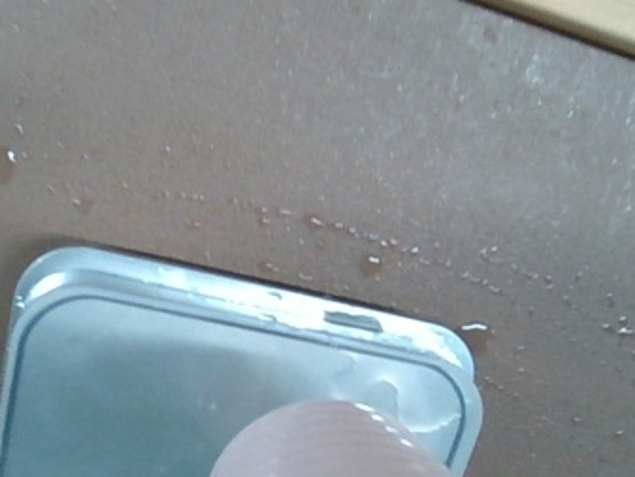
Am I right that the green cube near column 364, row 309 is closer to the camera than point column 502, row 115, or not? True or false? I'd need a view that shows the green cube, and this one doesn't.
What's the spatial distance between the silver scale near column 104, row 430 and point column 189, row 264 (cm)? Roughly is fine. 6 centimeters.
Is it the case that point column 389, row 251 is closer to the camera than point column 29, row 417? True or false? False.
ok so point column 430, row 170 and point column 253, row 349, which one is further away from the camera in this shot Point column 430, row 170.
